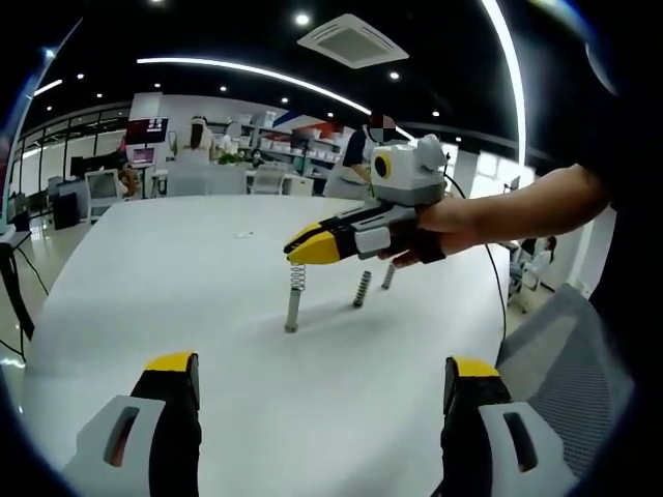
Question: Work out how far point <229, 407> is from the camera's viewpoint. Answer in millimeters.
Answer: 139 mm

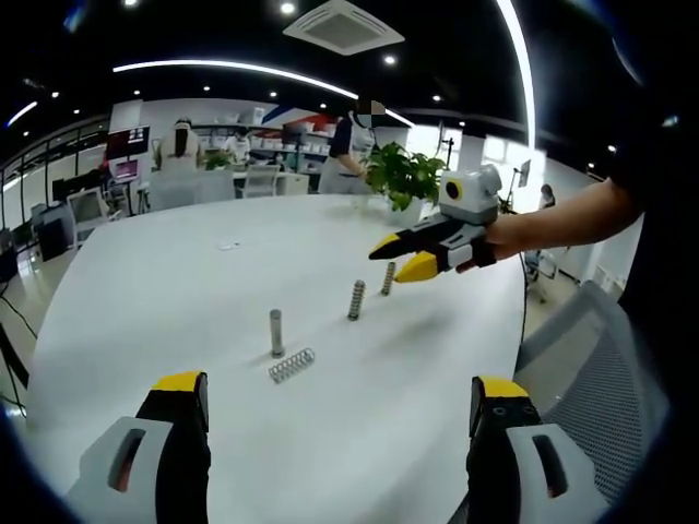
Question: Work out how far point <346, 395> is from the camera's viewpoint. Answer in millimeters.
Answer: 199 mm

